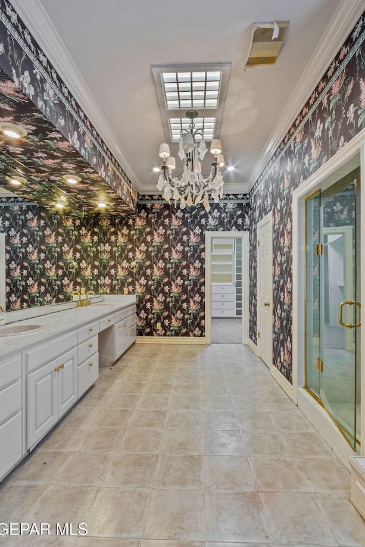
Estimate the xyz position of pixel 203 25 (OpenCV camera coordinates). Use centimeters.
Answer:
(13, -155, 177)

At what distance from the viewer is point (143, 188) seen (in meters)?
5.13

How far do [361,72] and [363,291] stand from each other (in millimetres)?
1268

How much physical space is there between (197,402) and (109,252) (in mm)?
3321

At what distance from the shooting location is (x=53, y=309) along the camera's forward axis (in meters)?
3.25

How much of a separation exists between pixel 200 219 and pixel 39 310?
10.8 ft

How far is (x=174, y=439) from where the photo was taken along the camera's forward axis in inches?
88.2

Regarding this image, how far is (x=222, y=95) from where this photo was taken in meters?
2.44

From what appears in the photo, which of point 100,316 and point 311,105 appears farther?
point 100,316

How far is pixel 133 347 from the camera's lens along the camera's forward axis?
5040mm

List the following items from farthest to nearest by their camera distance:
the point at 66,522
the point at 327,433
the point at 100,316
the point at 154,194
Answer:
the point at 154,194
the point at 100,316
the point at 327,433
the point at 66,522

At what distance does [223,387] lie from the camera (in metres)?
3.26

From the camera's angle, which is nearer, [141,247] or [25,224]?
[25,224]

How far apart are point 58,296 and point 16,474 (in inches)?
74.3

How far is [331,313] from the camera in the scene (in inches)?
90.7

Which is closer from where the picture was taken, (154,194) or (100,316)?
(100,316)

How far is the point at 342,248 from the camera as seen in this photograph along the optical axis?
2.09 meters

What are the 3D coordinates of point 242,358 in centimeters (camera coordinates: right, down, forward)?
(92, 129, 443)

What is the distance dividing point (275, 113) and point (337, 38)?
996 millimetres

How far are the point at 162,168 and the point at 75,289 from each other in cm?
201

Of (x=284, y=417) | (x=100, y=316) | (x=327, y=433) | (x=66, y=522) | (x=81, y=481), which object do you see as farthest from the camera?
(x=100, y=316)

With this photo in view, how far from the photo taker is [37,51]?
178cm

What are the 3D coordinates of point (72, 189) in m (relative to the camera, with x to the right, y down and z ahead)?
(-1.34, -1.02, 3.50)
